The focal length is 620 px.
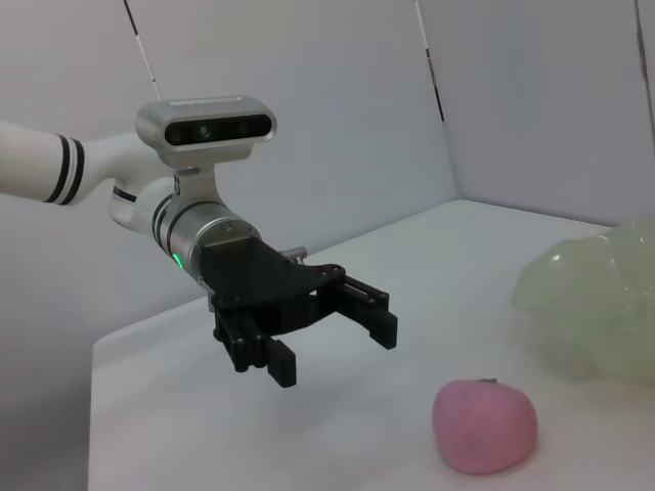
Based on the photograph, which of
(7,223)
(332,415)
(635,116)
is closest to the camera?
(332,415)

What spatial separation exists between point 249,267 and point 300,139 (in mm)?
533

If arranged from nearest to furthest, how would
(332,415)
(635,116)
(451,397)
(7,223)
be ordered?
(451,397)
(332,415)
(635,116)
(7,223)

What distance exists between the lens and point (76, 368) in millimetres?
878

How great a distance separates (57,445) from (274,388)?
0.484 metres

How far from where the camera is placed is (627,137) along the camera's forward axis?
0.655 metres

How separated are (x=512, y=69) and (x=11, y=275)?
0.702 meters

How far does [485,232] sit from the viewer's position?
83.7 centimetres

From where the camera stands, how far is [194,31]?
2.782 ft

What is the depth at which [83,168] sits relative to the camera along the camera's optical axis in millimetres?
523

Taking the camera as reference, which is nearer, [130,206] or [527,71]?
[130,206]

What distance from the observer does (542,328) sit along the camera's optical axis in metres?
0.548

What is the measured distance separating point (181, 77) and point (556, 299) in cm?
58.7

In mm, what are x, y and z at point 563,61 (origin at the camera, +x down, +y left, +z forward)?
(-207, -256, 698)

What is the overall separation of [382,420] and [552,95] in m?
0.459

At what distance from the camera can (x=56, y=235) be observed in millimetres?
837

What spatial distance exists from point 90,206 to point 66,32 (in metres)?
0.224

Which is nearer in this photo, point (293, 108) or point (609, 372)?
point (609, 372)

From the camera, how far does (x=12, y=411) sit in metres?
0.863

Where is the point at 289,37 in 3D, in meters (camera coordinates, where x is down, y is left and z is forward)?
(-0.300, 0.065, 0.889)

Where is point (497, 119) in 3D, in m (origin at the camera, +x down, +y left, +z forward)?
(-0.175, -0.223, 0.850)

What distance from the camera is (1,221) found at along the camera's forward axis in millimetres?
811

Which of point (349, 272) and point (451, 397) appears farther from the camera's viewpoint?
point (349, 272)
